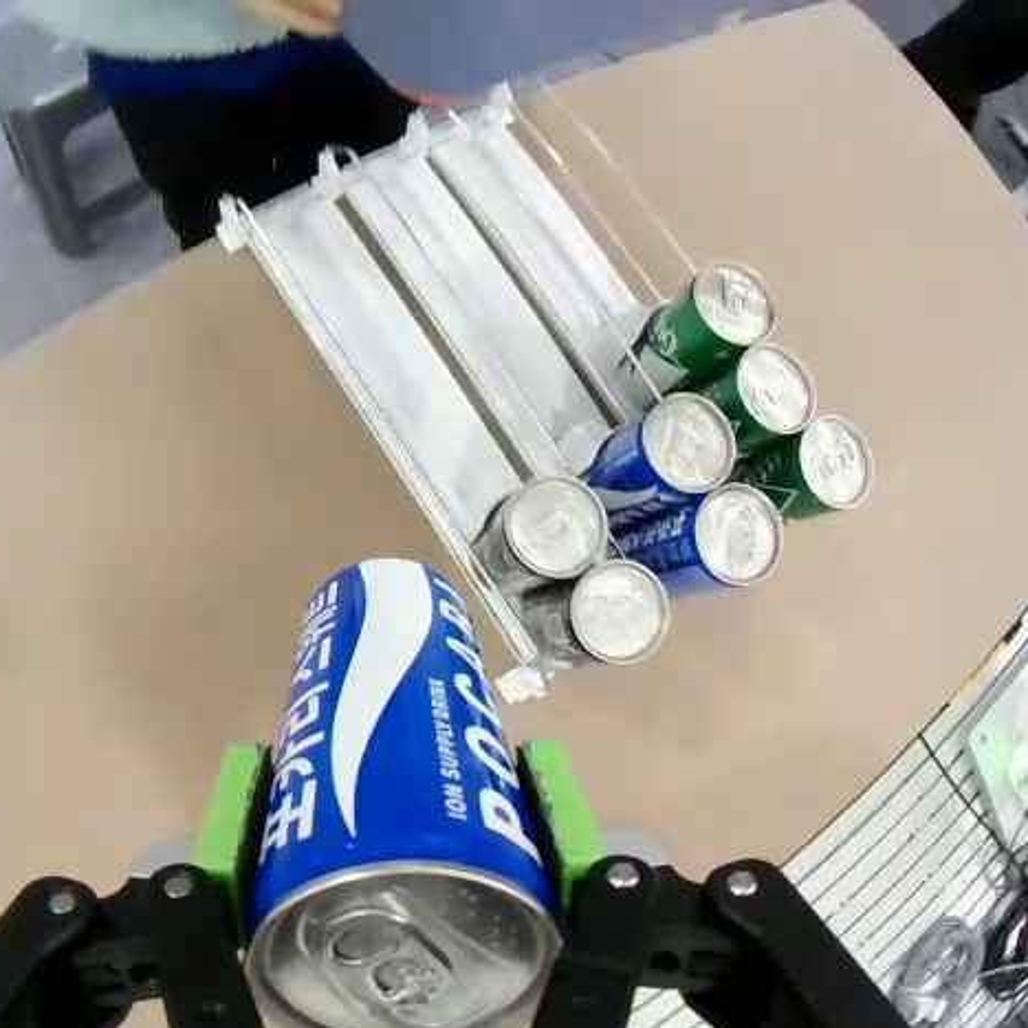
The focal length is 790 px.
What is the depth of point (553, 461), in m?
0.51
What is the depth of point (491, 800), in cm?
11.8
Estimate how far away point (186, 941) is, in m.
0.09
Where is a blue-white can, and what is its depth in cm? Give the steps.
Position in the image: (668, 461)
Edges: (641, 421), (685, 503)
Apparent size = √((685 - 641)² + (503 - 421)²) = 93 px
True size ≈ 4.7 cm
Distance from the camera = focal length · true size / apparent size = 790 · 4.7 / 93 = 39.9 cm
